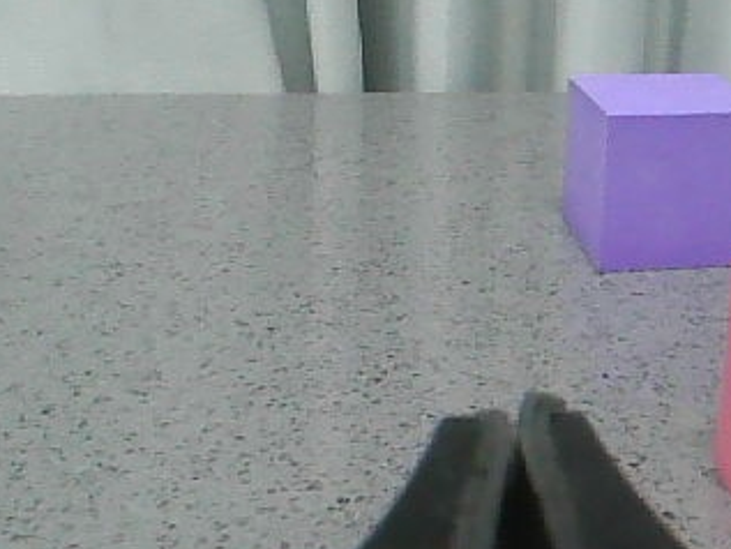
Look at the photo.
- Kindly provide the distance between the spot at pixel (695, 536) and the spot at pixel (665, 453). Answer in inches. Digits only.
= 1.4
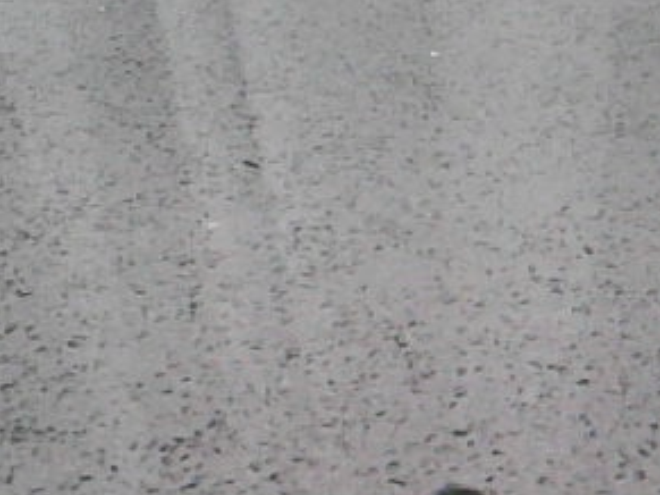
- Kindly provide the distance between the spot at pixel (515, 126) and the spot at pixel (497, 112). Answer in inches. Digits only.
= 0.5
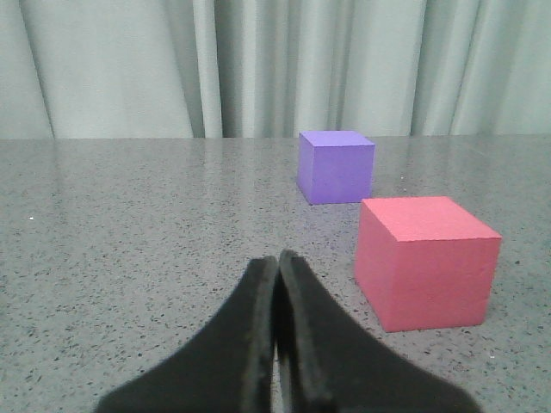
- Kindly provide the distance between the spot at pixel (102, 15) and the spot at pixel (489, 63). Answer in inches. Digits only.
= 23.0
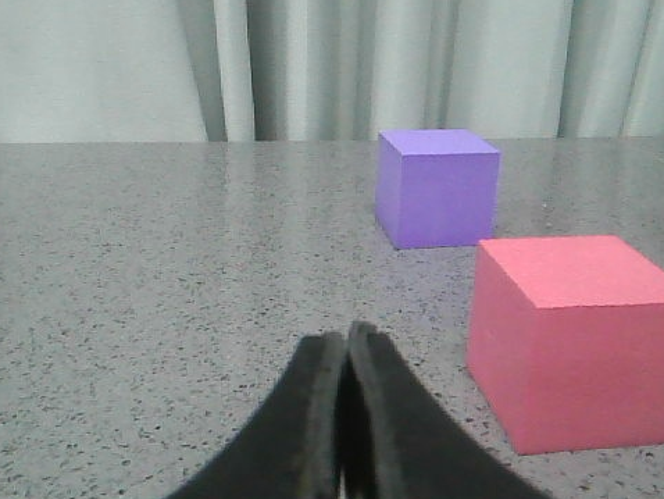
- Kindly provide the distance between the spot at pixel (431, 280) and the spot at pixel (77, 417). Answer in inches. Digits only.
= 7.6
